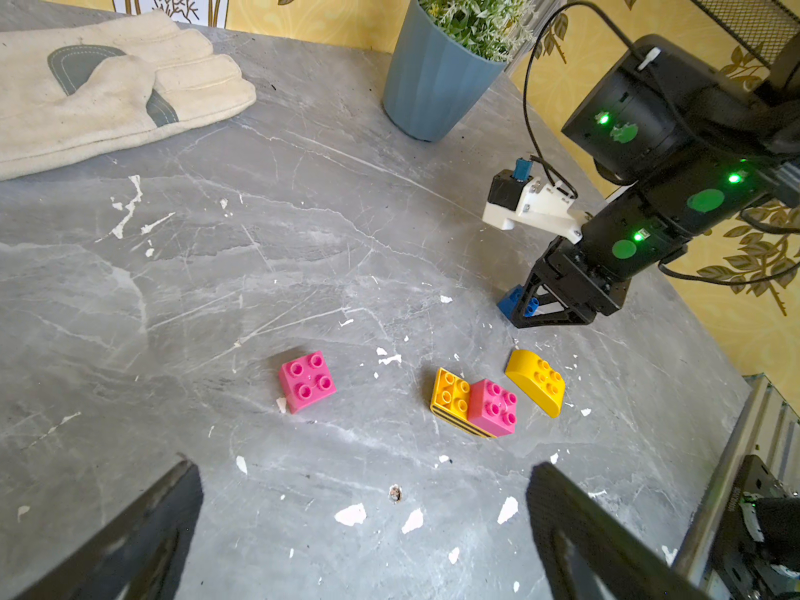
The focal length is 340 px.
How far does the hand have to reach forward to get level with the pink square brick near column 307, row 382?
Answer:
~12.2 centimeters
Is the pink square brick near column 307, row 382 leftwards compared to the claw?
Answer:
yep
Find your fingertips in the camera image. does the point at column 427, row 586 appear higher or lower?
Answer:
lower
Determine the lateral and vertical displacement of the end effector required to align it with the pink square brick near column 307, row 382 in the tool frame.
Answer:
3.6 centimeters to the left, then 7.3 centimeters down
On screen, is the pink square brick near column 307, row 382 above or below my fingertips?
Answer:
above
